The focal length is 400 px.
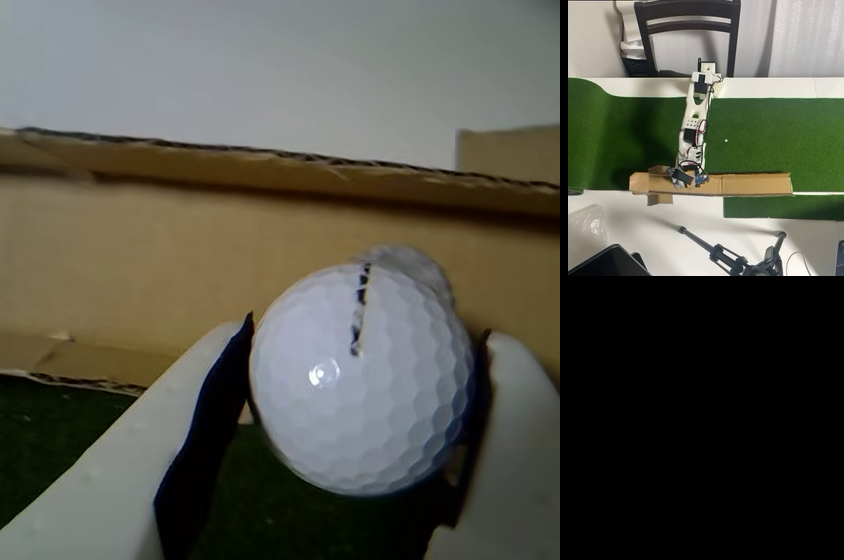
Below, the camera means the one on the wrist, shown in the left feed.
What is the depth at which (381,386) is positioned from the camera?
81mm

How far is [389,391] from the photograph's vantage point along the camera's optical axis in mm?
81

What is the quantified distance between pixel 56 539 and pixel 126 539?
0.010 m

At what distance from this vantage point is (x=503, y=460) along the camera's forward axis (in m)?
0.071

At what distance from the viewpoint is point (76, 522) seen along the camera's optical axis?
0.056m

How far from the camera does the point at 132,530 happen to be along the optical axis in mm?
55

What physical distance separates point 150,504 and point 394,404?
49 millimetres

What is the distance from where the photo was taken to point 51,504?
5.8cm

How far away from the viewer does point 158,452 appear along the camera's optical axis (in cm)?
6.7

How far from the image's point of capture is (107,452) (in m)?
0.067

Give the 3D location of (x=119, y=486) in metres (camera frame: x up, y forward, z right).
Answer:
(-0.033, 0.061, -0.026)

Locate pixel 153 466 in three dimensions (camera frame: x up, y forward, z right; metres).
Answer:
(-0.032, 0.065, -0.021)

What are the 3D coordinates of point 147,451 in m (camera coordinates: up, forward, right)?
(-0.030, 0.068, -0.023)

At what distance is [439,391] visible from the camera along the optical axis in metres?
0.084
